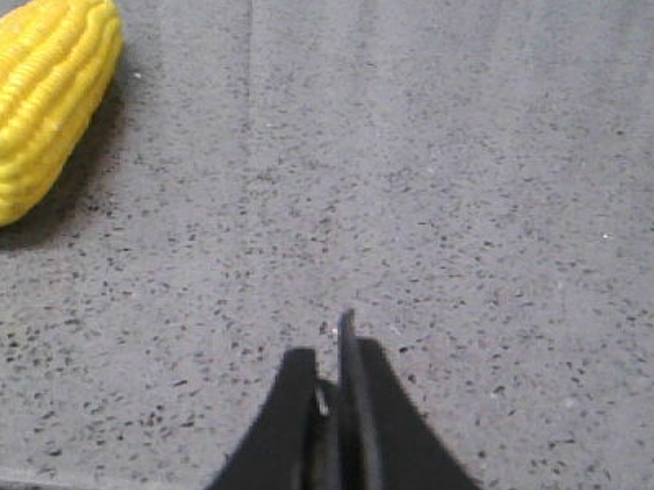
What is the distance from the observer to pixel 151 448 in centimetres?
19.4

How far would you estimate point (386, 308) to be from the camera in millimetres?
244

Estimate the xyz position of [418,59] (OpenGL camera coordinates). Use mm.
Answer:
(48, 97, -419)

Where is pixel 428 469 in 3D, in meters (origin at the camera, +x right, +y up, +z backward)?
(0.010, -0.022, -0.082)

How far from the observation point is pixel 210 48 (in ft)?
1.340

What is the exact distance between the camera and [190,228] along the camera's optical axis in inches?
10.66

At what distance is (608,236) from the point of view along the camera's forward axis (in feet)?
0.946

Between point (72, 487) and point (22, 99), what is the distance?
12.7cm

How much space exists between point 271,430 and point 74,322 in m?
0.152

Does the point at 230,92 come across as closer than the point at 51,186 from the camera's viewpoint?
No

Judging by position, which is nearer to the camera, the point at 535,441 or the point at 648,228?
the point at 535,441

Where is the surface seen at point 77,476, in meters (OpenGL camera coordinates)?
(-0.056, -0.052, -0.186)

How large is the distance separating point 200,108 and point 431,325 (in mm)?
161

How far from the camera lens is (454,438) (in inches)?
8.07

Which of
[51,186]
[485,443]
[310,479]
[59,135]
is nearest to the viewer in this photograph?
[310,479]

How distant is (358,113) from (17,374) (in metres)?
0.196

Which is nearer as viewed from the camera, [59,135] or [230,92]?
[59,135]

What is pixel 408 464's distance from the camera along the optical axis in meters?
0.083

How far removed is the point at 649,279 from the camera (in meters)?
0.270

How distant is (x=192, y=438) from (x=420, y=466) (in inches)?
4.92

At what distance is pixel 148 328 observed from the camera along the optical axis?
0.747ft

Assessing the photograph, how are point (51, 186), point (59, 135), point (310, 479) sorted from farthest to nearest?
point (51, 186) → point (59, 135) → point (310, 479)

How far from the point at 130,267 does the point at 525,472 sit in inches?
5.07
